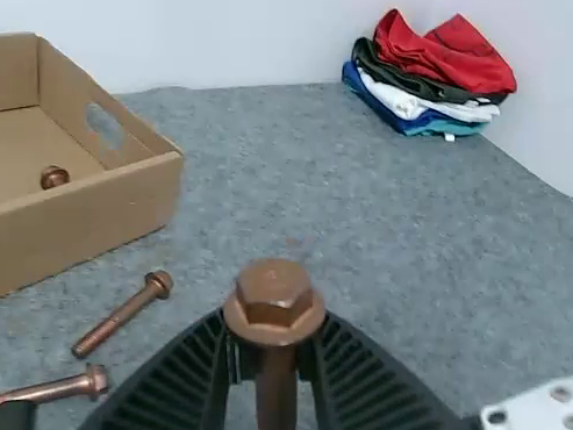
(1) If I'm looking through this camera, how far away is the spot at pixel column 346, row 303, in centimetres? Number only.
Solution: 34.1
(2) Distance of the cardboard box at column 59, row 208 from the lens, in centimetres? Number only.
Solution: 27.1
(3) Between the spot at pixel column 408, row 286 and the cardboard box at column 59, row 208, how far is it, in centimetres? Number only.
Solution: 23.6
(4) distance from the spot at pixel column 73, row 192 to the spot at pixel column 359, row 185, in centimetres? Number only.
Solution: 22.9
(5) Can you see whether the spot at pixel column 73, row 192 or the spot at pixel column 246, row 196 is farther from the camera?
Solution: spot at pixel column 246, row 196
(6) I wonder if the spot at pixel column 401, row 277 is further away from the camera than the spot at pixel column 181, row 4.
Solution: No
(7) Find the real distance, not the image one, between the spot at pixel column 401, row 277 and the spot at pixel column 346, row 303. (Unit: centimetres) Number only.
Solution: 6.1
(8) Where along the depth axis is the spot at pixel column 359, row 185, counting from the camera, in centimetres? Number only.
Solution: 42.8
